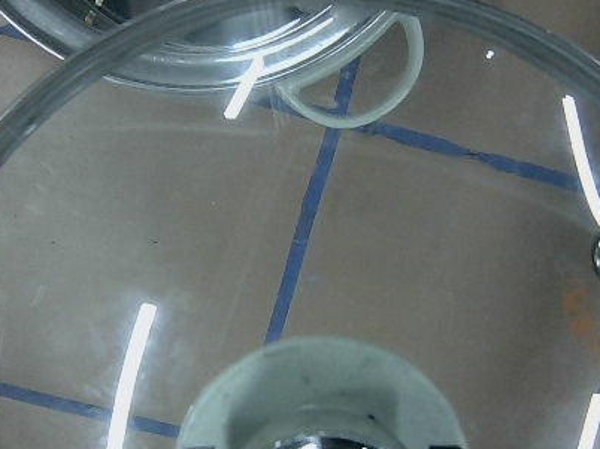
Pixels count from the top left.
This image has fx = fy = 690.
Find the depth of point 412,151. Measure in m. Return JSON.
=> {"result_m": 0.450}
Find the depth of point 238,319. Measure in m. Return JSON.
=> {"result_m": 0.449}
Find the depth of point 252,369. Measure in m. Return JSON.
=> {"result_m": 0.162}
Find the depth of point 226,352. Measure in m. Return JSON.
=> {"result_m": 0.447}
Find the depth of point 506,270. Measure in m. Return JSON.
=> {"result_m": 0.468}
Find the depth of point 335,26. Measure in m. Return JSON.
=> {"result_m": 0.313}
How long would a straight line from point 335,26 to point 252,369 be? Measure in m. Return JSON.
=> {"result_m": 0.197}
